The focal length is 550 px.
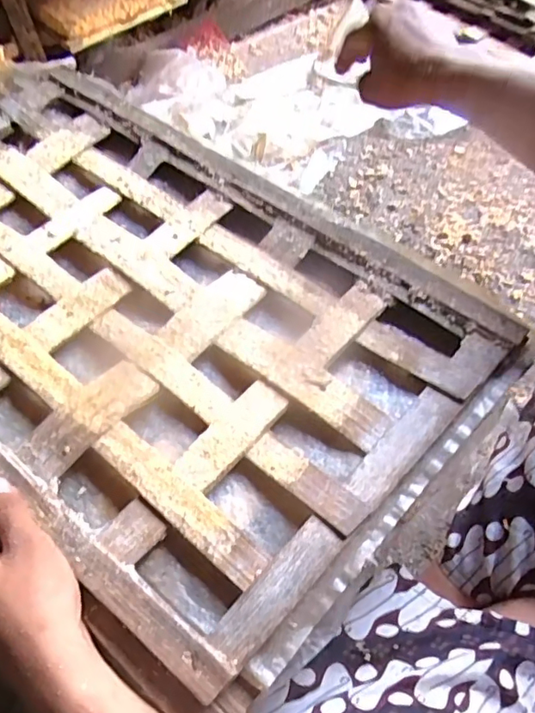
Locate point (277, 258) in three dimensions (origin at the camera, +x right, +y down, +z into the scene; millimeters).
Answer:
(7, -69, 456)

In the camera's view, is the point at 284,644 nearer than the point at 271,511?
Yes

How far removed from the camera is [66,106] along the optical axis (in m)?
0.593

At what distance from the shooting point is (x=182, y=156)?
20.77 inches

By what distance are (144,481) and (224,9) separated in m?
1.208

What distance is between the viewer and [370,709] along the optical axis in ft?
1.027

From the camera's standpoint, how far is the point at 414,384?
38.3 centimetres

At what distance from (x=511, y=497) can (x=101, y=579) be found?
1.047 ft

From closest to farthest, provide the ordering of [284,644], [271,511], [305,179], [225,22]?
[284,644] < [271,511] < [305,179] < [225,22]

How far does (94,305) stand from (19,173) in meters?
0.175

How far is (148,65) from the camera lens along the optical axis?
1093mm

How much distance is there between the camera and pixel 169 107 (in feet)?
2.919

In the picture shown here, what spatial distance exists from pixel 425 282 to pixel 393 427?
121 millimetres

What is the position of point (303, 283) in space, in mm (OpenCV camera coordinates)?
(26, -48, 441)

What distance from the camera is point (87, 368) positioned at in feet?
1.361

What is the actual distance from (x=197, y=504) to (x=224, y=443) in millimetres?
46

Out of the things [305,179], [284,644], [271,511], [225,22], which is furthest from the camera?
[225,22]

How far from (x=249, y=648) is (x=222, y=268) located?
29.4 cm

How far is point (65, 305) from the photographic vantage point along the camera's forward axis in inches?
16.95

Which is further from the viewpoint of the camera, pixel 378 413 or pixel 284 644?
pixel 378 413

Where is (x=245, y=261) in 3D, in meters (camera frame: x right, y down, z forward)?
(-0.019, -0.066, 0.455)

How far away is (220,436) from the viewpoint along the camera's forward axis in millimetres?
359

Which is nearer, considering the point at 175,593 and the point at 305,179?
the point at 175,593
